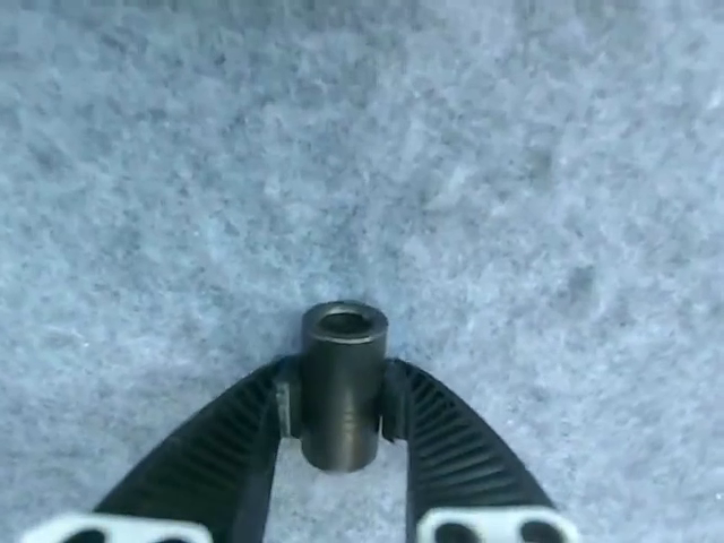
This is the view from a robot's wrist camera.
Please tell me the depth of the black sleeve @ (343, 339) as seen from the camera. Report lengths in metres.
Approx. 0.107m.
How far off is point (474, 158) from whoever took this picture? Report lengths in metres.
Approx. 0.110m.
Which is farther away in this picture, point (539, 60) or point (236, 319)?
Point (236, 319).
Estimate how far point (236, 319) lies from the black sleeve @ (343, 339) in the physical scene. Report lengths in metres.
Approx. 0.034m.
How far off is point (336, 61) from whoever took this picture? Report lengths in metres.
Approx. 0.102m.
